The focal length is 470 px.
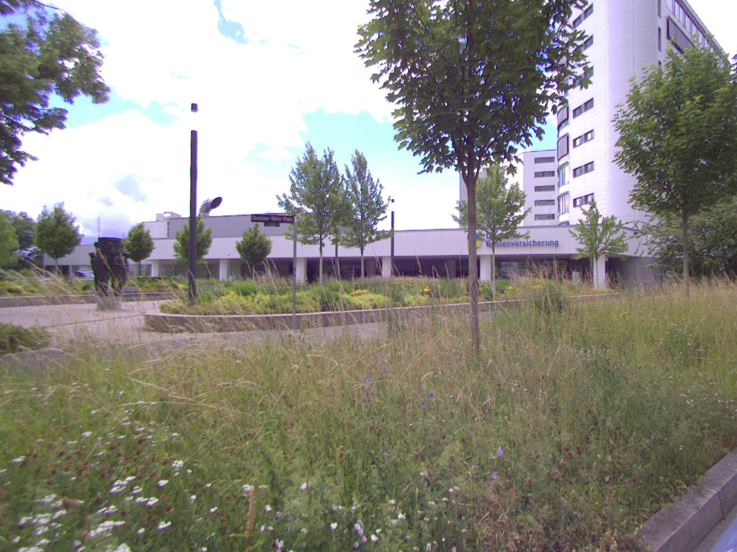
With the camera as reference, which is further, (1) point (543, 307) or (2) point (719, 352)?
(1) point (543, 307)

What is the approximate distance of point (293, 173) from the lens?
2075cm

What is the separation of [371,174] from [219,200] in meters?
49.1

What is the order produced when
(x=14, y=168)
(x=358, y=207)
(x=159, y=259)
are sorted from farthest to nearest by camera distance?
1. (x=159, y=259)
2. (x=358, y=207)
3. (x=14, y=168)

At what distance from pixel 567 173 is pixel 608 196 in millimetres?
8393

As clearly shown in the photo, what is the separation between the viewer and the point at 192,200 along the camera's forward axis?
13.7 meters

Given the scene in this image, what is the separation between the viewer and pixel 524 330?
6.80m

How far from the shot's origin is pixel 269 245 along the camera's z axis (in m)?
42.6

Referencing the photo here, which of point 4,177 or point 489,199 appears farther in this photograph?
point 489,199

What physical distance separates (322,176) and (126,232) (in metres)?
24.2

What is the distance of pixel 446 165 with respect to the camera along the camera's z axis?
6301mm

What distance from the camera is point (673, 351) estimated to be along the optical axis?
20.2 ft

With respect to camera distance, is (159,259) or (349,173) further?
(159,259)

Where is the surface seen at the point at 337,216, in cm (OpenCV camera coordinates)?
(-133, -248, 2012)

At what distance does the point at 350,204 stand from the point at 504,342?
48.7 ft

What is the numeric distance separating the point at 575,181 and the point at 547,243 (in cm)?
1503

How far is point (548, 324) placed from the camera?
323 inches

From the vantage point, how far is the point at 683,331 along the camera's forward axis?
653 centimetres

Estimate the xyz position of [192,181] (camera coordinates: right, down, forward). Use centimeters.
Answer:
(-509, -265, 1375)

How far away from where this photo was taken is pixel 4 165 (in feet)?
37.4

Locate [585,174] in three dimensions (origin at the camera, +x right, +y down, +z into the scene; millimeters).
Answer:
(23520, -10622, 49296)

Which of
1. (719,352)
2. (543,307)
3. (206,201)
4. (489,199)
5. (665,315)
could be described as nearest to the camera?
(719,352)

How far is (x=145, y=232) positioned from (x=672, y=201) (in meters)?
37.0
